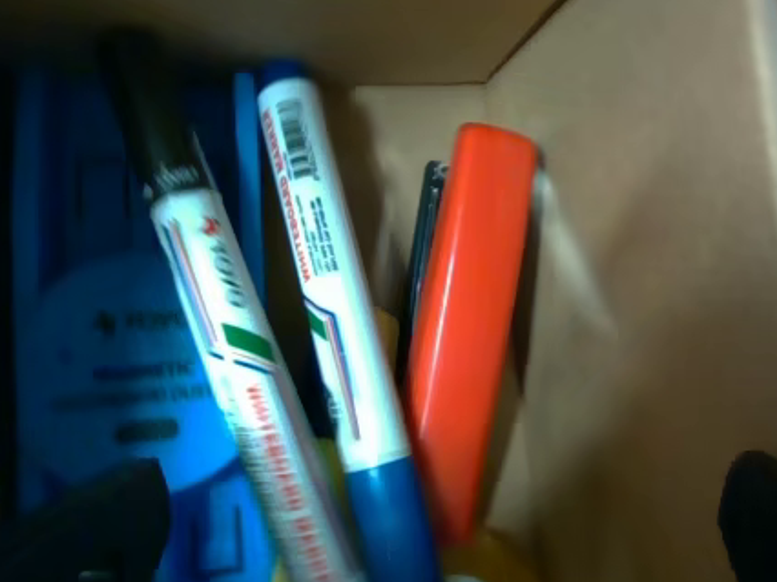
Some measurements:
Distance, the blue magnetic whiteboard duster at (112,384) to the orange marker at (476,247)? Tell me briefly.
Answer: About 86 mm apart.
How wide is the orange marker where the fingers would close on it? Tell me briefly.
Answer: 22 mm
If you measured the orange marker with a tape, what would you get along its longest side? Tell me briefly.
Answer: About 89 mm, I think.
depth from camera for the blue magnetic whiteboard duster at (112,384)
Tell me briefly.
Answer: About 127 mm.
